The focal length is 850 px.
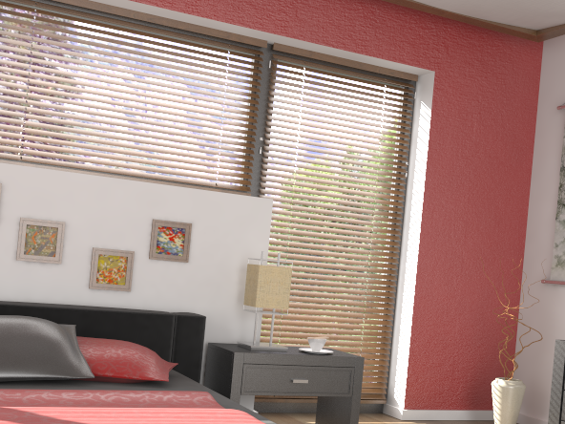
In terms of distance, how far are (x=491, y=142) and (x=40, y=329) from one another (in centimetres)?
304

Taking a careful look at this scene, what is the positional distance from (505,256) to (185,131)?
7.01 ft

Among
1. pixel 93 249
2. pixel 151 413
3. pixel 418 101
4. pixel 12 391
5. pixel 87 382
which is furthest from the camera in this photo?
pixel 418 101

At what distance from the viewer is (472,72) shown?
17.1ft

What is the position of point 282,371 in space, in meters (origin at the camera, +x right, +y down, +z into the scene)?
(0.00, 0.78, 4.09)

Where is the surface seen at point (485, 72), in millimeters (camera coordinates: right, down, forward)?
(1260, -870, 5238)

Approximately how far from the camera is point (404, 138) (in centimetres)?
524

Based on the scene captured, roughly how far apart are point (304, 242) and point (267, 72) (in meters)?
1.00

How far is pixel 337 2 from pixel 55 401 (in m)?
2.93

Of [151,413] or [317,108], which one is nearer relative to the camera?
[151,413]

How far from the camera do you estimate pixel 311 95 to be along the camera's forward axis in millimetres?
4971

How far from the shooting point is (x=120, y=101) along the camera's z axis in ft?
15.1

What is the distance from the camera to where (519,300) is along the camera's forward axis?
209 inches

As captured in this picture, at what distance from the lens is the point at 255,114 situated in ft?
15.9

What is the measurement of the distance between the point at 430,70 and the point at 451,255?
112cm

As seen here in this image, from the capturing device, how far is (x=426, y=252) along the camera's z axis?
5046 mm

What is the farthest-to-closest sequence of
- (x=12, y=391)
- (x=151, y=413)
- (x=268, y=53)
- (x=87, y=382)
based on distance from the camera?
(x=268, y=53), (x=87, y=382), (x=12, y=391), (x=151, y=413)

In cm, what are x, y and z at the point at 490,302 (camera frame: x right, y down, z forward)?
(131, 57, 522)

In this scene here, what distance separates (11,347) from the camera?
10.8 ft

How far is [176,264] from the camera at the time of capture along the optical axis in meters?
4.35

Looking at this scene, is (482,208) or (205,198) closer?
(205,198)

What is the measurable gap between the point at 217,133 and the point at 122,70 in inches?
23.3

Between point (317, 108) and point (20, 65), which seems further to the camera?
point (317, 108)
